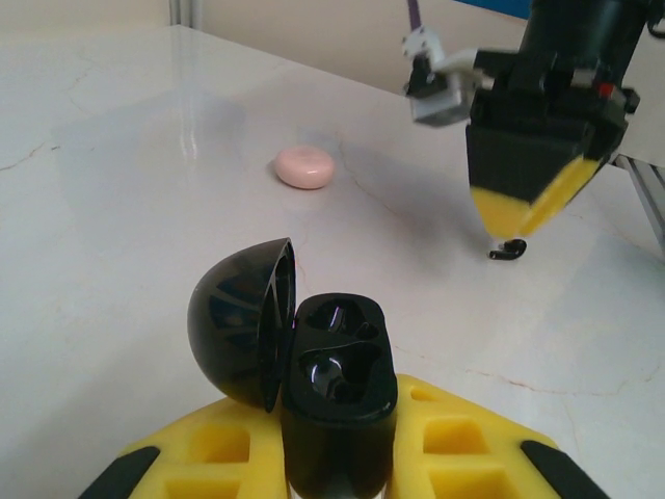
the table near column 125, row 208 depth	270mm
depth order the closed pink case near column 304, row 166 vs the black charging case near column 339, row 366 - farther	the closed pink case
the closed pink case near column 304, row 166_width	50mm
